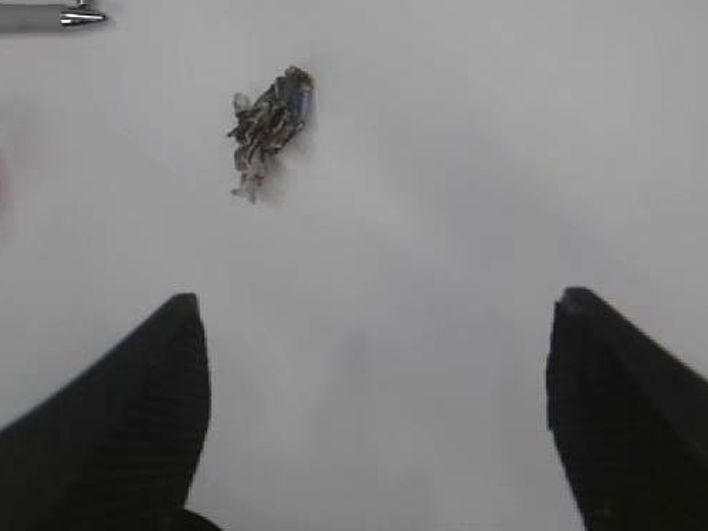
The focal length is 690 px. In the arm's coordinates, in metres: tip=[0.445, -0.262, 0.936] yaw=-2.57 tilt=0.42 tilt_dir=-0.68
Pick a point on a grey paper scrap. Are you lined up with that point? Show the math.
Grey paper scrap: pixel (268, 125)
Where the gripper would land: (419, 217)
Offset right in the image ≈ -0.058 m
Offset up in the image ≈ 0.036 m
Image right, in the arm's axes = (cos(yaw), sin(yaw)) = (cos(-2.57), sin(-2.57)) = (-0.841, -0.541)
Image up, in the arm's axes = (-sin(yaw), cos(yaw)) = (0.541, -0.841)
Move = offset right × image right + offset up × image up = -0.058 × (-0.841, -0.541) + 0.036 × (0.541, -0.841) = (0.068, 0.001) m
Target = tip + move = (0.445, -0.262) + (0.068, 0.001) = (0.513, -0.261) m
Length of the move = √(0.068² + 0.001²) = 0.068 m
Lined up (within 0.02 m)? 0.068 ≥ 0.02, so no
